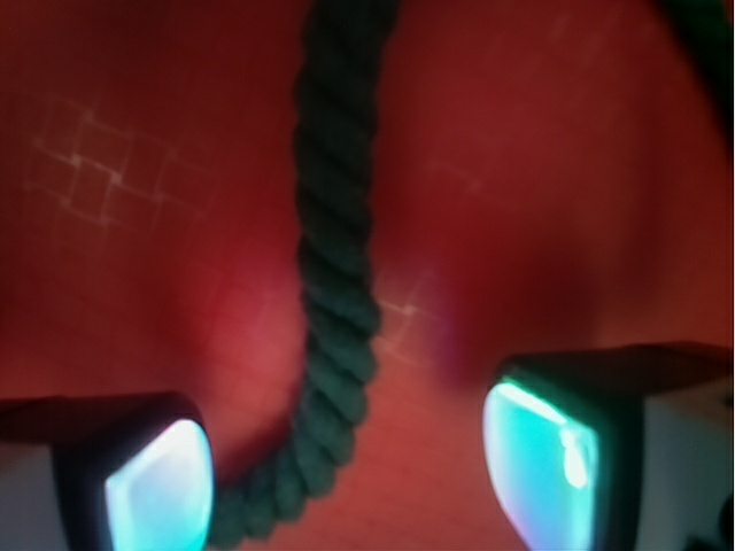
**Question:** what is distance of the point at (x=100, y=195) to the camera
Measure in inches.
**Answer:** It's 2.4 inches away.

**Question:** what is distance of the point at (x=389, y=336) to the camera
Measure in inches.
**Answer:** It's 2.7 inches away.

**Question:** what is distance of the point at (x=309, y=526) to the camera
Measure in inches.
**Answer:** It's 3.2 inches away.

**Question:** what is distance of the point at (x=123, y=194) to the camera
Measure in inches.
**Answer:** It's 2.4 inches away.

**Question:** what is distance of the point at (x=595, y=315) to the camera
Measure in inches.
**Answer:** It's 2.7 inches away.

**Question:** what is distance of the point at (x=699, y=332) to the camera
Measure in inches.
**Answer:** It's 2.8 inches away.

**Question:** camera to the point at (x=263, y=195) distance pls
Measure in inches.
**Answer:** Estimated at 2.4 inches.

